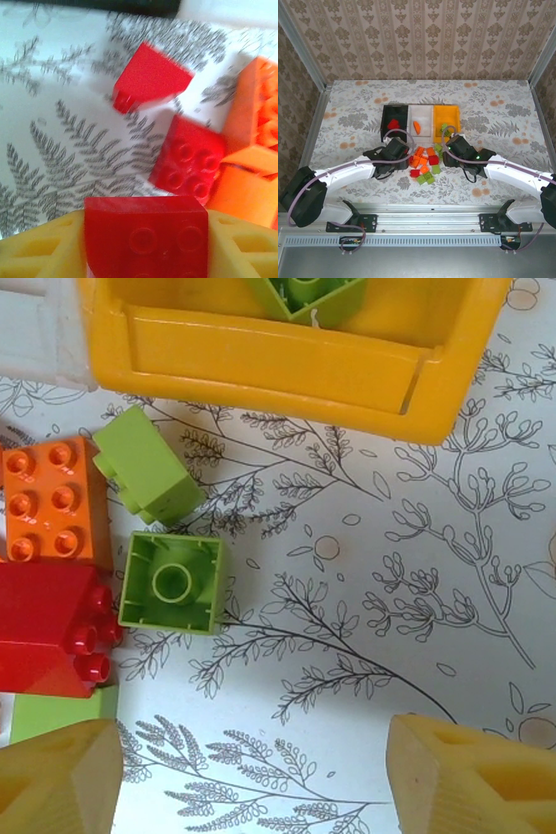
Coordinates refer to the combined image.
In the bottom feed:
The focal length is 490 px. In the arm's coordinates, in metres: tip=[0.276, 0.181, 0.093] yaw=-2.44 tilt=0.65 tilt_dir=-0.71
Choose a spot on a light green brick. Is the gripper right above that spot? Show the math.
Light green brick: pixel (301, 282)
Where the gripper would land: (280, 701)
Gap right in the picture ≈ 0.014 m
Gap up in the picture ≈ 0.143 m
Picture right, in the arm's axes = (cos(yaw), sin(yaw)) = (cos(-2.44), sin(-2.44)) = (-0.764, -0.645)
Picture up, in the arm's axes = (-sin(yaw), cos(yaw)) = (0.645, -0.764)
Move = gap right * picture right + gap up * picture up = 0.014 * (-0.764, -0.645) + 0.143 * (0.645, -0.764) = (0.082, -0.118) m
Target = tip + move = (0.276, 0.181) + (0.082, -0.118) = (0.358, 0.063) m
Distance to move = sqrt(0.082^2 + (-0.118)^2) = 0.144 m
Lined up (within 0.02 m)? 0.144 >= 0.02, so no
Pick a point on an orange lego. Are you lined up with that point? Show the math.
Orange lego: pixel (56, 499)
Where the gripper would land: (280, 701)
Gap right in the picture ≈ -0.075 m
Gap up in the picture ≈ 0.071 m
Picture right, in the arm's axes = (cos(yaw), sin(yaw)) = (cos(-2.44), sin(-2.44)) = (-0.764, -0.645)
Picture up, in the arm's axes = (-sin(yaw), cos(yaw)) = (0.645, -0.764)
Move = gap right * picture right + gap up * picture up = -0.075 * (-0.764, -0.645) + 0.071 * (0.645, -0.764) = (0.103, -0.006) m
Target = tip + move = (0.276, 0.181) + (0.103, -0.006) = (0.379, 0.175) m
Distance to move = sqrt(0.103^2 + (-0.006)^2) = 0.103 m
Lined up (within 0.02 m)? 0.103 >= 0.02, so no
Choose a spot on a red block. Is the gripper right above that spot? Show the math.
Red block: pixel (35, 628)
Where the gripper would land: (280, 701)
Gap right in the picture ≈ -0.069 m
Gap up in the picture ≈ 0.025 m
Picture right, in the arm's axes = (cos(yaw), sin(yaw)) = (cos(-2.44), sin(-2.44)) = (-0.764, -0.645)
Picture up, in the arm's axes = (-sin(yaw), cos(yaw)) = (0.645, -0.764)
Move = gap right * picture right + gap up * picture up = -0.069 * (-0.764, -0.645) + 0.025 * (0.645, -0.764) = (0.069, 0.025) m
Target = tip + move = (0.276, 0.181) + (0.069, 0.025) = (0.345, 0.206) m
Distance to move = sqrt(0.069^2 + 0.025^2) = 0.073 m
Lined up (within 0.02 m)? 0.073 >= 0.02, so no
